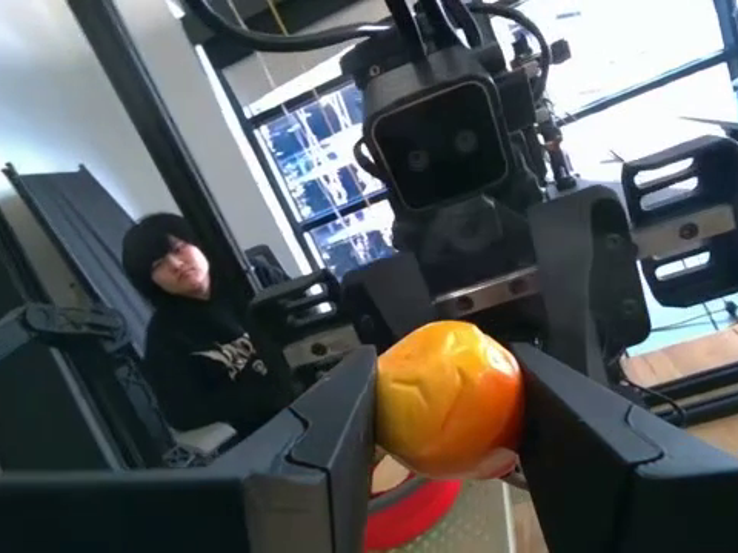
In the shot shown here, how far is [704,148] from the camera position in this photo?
15.1 cm

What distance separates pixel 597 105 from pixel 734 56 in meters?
0.85

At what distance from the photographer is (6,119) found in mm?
2691

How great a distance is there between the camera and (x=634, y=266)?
0.507ft

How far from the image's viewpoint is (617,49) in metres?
3.10

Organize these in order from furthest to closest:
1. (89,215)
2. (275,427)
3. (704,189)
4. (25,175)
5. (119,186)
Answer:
(119,186) > (89,215) > (25,175) > (704,189) > (275,427)

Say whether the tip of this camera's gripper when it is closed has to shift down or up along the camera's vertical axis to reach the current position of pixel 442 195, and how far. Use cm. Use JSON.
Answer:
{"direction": "up", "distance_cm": 4.9}

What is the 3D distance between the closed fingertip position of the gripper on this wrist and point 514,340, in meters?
0.09

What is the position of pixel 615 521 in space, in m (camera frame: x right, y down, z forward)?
(0.031, 0.031, 0.060)

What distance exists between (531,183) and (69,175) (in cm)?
316.8

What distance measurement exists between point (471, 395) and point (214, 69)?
3696 millimetres

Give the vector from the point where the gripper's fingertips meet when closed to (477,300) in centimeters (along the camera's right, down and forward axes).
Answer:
(2.2, -1.0, 7.0)

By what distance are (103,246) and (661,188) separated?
2992mm

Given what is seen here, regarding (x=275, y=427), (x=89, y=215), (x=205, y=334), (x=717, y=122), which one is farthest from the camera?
(x=89, y=215)

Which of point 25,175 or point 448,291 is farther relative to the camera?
point 25,175

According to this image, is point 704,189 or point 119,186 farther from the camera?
point 119,186

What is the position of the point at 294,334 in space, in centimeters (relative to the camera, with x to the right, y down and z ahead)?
(-2.9, 2.3, 20.0)

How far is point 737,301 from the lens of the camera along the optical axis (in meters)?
2.13

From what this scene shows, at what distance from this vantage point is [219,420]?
1381 mm

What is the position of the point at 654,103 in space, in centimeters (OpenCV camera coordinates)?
(187.6, -113.8, 313.5)

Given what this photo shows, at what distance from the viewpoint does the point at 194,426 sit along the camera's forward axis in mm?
1380

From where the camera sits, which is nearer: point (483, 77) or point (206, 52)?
point (483, 77)

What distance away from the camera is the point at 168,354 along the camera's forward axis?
4.516 feet

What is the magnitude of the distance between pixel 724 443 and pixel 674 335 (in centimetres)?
181.7

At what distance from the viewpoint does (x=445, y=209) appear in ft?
0.62

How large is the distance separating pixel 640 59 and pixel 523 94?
3.62 meters

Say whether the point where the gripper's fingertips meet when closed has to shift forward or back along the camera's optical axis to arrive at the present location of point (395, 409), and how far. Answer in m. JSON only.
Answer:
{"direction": "back", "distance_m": 0.019}
